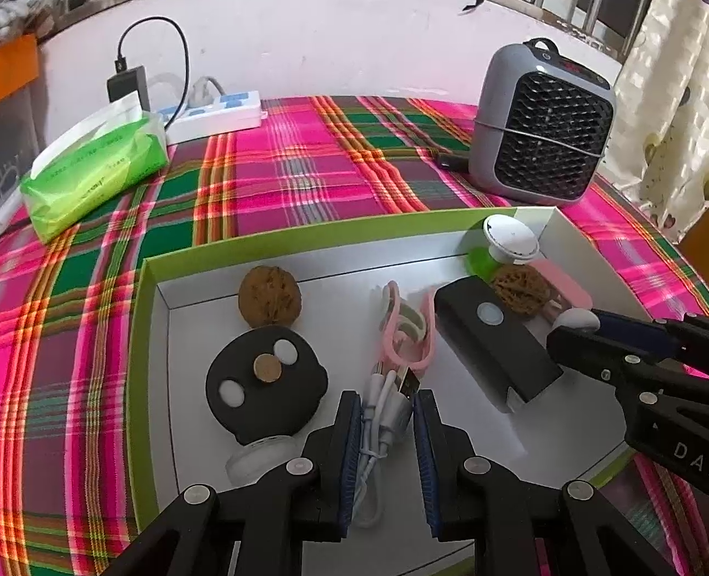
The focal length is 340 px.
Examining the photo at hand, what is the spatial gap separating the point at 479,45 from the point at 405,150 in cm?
31.8

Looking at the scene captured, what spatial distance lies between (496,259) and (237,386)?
142 mm

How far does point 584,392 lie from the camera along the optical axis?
137 millimetres

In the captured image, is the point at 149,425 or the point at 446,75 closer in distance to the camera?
the point at 149,425

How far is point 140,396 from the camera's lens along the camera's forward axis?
0.097 meters

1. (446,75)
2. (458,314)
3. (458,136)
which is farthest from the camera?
(446,75)

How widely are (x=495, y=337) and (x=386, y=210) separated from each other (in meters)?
0.125

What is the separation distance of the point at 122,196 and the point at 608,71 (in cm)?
81.8

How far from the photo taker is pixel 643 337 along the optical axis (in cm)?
11.7

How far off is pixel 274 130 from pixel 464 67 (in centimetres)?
34.0

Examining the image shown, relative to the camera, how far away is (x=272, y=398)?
0.113 meters

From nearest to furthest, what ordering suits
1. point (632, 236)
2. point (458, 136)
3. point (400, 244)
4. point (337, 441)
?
point (337, 441) → point (400, 244) → point (632, 236) → point (458, 136)

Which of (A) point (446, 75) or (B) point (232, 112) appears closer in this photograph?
(B) point (232, 112)

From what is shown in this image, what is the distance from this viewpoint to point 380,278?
0.178 m

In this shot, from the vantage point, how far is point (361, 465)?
0.348 feet

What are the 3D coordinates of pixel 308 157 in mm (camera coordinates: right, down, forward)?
(-41, -112, 274)

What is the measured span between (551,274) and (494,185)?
0.360 feet

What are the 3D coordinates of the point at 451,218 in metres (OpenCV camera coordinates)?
(0.051, -0.038, 0.173)

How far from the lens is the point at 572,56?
1.368 ft

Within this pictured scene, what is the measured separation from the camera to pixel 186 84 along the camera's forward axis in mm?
274

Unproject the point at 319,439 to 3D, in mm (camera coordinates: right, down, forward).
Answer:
(-11, 43, 89)

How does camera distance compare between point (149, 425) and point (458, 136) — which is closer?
point (149, 425)

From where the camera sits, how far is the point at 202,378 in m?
0.132
